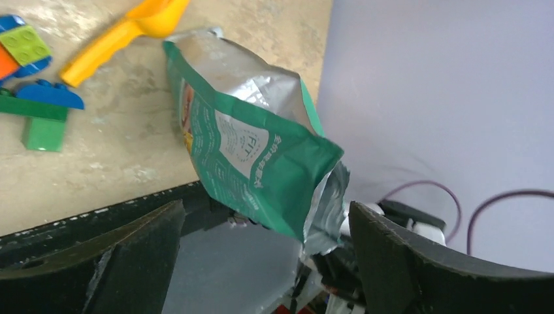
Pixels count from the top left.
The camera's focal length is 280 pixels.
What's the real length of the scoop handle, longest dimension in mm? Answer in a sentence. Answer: Along its longest axis, the scoop handle measures 114mm.
